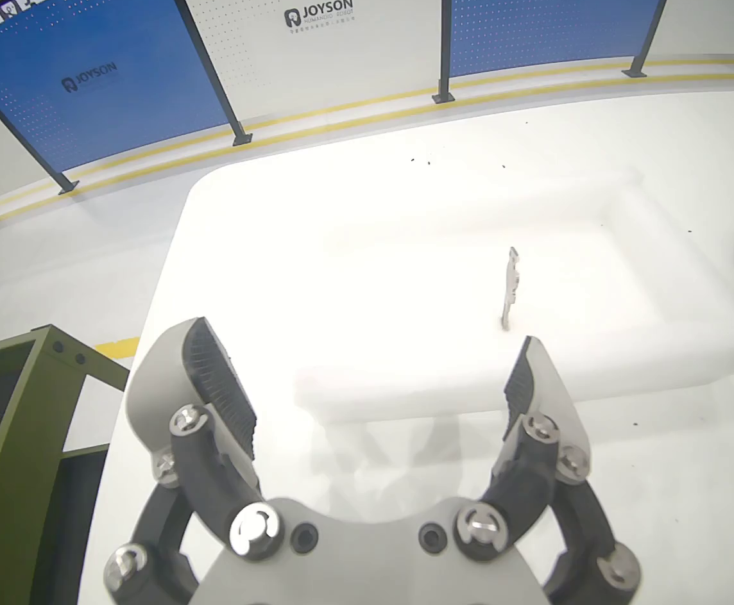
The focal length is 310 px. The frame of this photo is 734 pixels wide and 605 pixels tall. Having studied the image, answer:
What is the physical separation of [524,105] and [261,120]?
183.8 cm

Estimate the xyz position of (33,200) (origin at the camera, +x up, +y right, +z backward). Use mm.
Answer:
(828, -2688, -2301)

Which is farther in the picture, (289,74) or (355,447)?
(289,74)

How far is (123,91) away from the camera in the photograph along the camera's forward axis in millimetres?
1957

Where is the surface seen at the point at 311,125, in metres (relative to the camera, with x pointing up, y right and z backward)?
(1.255, -0.394, -2.206)

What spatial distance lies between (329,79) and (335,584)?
103.17 inches

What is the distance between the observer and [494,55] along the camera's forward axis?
79.11 inches

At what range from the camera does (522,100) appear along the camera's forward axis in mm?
1971

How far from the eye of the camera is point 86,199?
2.15 m

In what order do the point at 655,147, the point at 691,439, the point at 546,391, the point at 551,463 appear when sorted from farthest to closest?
the point at 655,147
the point at 691,439
the point at 546,391
the point at 551,463

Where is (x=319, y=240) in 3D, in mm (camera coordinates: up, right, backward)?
(53, -41, -267)

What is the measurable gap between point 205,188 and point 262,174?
0.07 m

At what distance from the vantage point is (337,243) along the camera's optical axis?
0.878 feet

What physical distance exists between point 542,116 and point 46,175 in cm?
346.3

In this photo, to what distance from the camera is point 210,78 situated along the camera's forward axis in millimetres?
1974

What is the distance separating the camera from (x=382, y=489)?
0.16 m

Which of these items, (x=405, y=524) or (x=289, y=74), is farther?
(x=289, y=74)

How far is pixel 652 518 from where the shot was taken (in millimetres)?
137

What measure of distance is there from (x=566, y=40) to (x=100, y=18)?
2823 mm

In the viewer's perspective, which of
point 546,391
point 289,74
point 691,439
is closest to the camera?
point 546,391

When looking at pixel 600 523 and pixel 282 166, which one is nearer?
pixel 600 523

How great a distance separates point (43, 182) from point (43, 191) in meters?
0.08

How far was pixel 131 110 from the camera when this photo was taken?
6.787 feet
